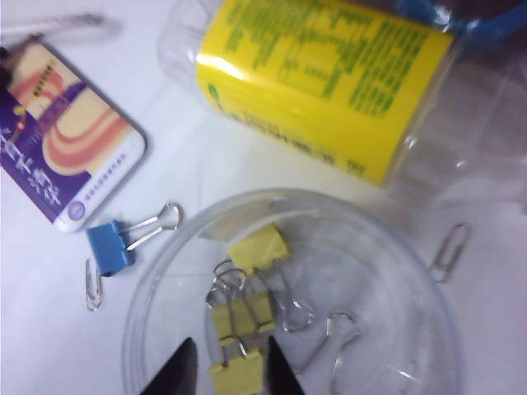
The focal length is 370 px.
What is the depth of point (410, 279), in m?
0.164
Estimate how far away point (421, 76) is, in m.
0.122
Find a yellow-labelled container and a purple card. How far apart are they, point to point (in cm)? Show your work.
Yellow-labelled container: at (329, 74), depth ~ 13.0 cm
Purple card: at (67, 157), depth ~ 21.2 cm
Offset in the image plane ~ 13.6 cm
Depth offset = 21.2 - 13.0 = 8.2 cm
Total distance = sqrt(offset in the image plane**2 + depth offset**2) = sqrt(13.6**2 + 8.2**2) = 15.9 cm
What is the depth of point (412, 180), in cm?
13.6
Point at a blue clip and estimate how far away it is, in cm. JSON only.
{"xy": [111, 248], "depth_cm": 19.1}
